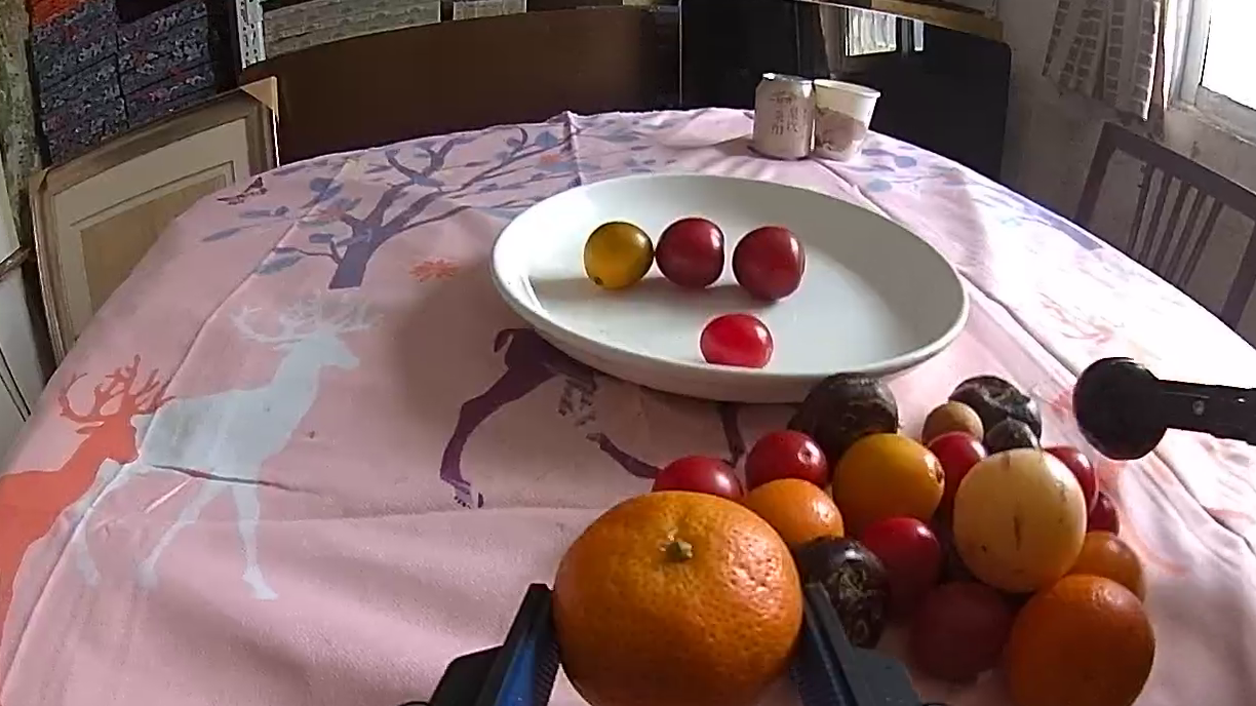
Which side of the frame, right or left, would you cut away to lose the chair at (x=1176, y=210) while keeping the can at (x=783, y=118)?
right
If the yellow tomato at (x=619, y=253) and the paper cup at (x=845, y=118) got mixed up and traded places, where would the paper cup at (x=845, y=118) sit relative to the yellow tomato at (x=619, y=253) afterward, left or right?
left
Of the paper cup at (x=845, y=118) or the yellow tomato at (x=619, y=253), which one would someone be wrong to call the one on the left in this photo?
the paper cup
To move the view from the can at (x=783, y=118) over to the chair at (x=1176, y=210), should the frame pan right or left?
right
